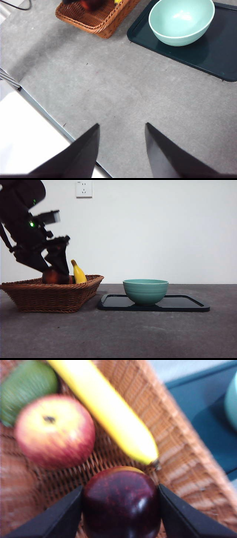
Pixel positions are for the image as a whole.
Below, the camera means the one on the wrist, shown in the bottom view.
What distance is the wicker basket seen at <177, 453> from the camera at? 17.0cm
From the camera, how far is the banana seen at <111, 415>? 17.8cm
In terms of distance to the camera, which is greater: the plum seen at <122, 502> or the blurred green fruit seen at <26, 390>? the blurred green fruit
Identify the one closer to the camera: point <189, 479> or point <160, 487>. point <160, 487>
